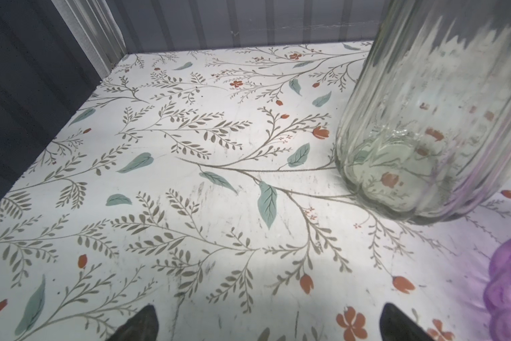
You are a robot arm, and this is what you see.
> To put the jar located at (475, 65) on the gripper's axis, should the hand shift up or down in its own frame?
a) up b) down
a) up
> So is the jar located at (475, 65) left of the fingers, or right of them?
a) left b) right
b) right
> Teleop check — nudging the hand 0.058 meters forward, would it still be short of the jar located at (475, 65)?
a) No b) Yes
a) No
